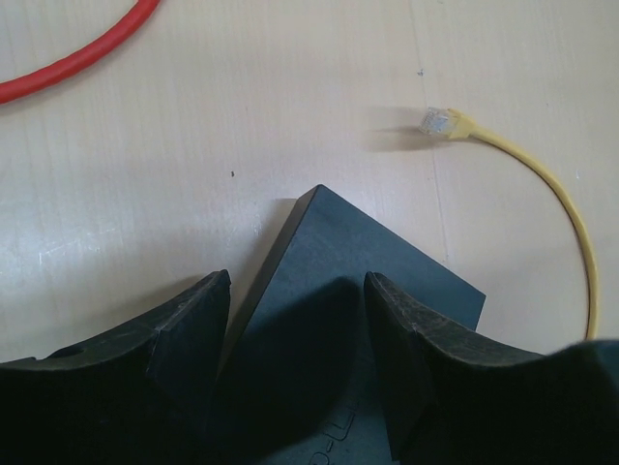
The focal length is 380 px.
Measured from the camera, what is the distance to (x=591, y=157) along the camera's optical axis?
0.930 ft

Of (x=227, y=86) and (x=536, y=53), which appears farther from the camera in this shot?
(x=536, y=53)

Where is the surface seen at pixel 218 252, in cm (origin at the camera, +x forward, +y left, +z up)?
(15.7, 3.9, -0.6)

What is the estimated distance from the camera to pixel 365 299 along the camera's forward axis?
6.00 inches

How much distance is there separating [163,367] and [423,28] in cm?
22.4

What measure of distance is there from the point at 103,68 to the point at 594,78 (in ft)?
1.120

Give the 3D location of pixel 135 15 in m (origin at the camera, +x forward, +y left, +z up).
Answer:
(0.145, 0.069, 0.087)

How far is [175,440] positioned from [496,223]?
0.696 ft

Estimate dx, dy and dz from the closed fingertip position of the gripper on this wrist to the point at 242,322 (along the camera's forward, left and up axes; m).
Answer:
(0.001, 0.022, -0.017)

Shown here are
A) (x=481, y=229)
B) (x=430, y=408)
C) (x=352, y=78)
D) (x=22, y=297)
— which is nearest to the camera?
(x=430, y=408)

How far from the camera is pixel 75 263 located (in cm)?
13.4

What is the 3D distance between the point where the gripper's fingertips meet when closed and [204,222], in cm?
4.5

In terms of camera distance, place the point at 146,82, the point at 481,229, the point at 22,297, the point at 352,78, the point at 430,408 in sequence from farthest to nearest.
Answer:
the point at 481,229, the point at 352,78, the point at 146,82, the point at 22,297, the point at 430,408

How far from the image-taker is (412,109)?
0.209m

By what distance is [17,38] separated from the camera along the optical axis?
5.19 inches

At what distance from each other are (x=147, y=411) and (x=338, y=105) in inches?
6.25

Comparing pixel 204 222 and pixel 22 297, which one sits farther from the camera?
pixel 204 222

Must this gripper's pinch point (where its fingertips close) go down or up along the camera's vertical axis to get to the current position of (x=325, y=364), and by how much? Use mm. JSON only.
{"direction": "down", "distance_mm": 29}

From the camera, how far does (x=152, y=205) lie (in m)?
0.147

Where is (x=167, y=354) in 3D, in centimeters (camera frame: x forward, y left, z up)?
(8.5, 3.3, -2.6)

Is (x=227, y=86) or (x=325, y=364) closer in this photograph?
(x=325, y=364)

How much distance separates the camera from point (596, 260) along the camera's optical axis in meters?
0.277

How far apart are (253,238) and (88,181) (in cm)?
6.6

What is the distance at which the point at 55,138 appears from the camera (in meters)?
0.134

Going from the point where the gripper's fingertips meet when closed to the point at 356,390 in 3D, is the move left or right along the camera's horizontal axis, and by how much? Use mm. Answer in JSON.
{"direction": "right", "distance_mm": 22}

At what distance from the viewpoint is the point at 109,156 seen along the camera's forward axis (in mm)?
142

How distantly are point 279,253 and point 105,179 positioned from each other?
0.070 m
